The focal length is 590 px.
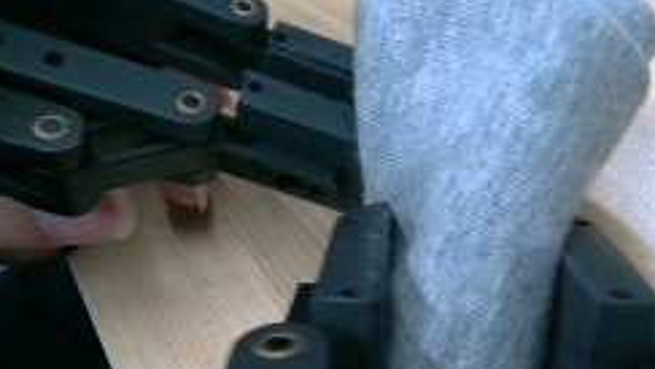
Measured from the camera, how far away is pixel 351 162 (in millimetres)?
113

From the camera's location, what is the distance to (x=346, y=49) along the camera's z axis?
0.12 m

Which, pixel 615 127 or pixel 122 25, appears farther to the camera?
pixel 122 25

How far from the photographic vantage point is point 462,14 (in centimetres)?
8.2

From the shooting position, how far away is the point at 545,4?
0.248 feet

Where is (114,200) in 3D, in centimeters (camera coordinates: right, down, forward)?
(-4.1, 0.4, 12.3)

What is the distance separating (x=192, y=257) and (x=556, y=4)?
119 millimetres

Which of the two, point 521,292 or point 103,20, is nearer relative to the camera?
point 521,292

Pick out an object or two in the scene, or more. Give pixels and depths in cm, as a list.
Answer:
- grey cloth (502, 74): 7.7 cm

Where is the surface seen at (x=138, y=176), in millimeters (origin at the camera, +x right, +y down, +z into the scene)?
(-33, -1, 110)

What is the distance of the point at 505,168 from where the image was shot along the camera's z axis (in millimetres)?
74

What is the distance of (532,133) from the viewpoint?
0.07 metres

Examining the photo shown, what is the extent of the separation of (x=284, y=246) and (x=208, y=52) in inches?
1.94

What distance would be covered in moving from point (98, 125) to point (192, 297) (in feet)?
0.21

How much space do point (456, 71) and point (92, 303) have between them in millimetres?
133

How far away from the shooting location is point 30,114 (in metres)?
0.10

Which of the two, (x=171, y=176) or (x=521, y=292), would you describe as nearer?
(x=521, y=292)

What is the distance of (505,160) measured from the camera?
0.07 metres
